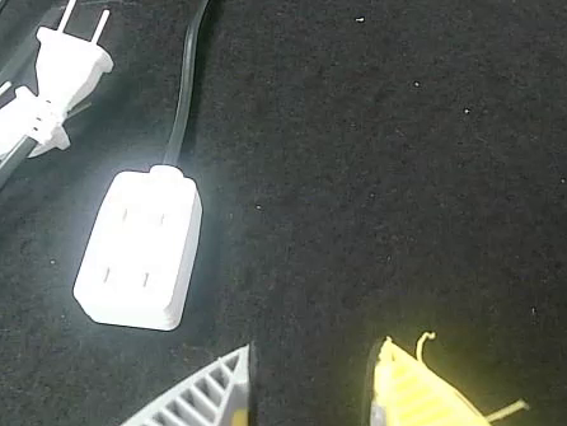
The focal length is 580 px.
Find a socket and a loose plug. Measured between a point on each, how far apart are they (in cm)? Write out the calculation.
Socket: at (137, 266), depth ≈ 17.5 cm
Loose plug: at (73, 48), depth ≈ 19.6 cm
Offset across the image ≈ 7.8 cm
Depth offset = 19.6 - 17.5 = 2.1 cm
Distance = √(offset across the image² + depth offset²) = √(7.8² + 2.1²) = 8.1 cm
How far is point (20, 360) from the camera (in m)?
0.183
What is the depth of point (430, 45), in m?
0.241
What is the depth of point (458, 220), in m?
0.208
